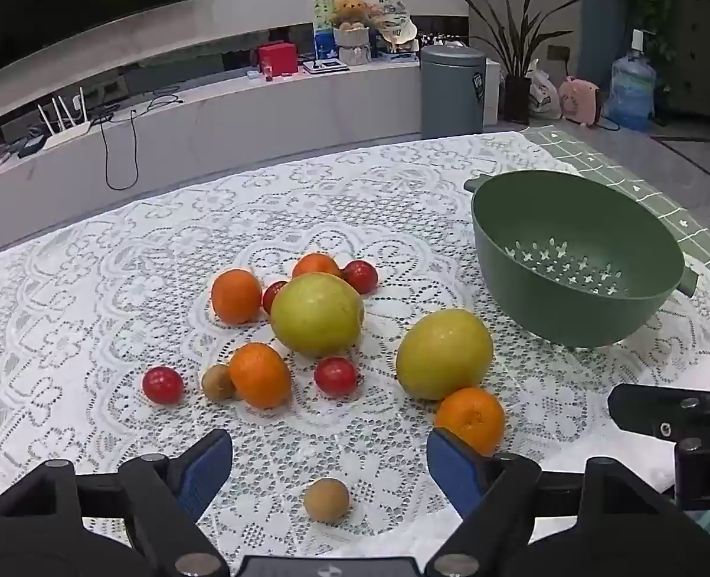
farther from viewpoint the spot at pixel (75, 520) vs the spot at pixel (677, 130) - the spot at pixel (677, 130)
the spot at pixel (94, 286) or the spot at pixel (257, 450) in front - the spot at pixel (257, 450)
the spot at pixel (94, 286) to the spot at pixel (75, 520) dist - 45.3 cm
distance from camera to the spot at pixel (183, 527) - 6.6 cm
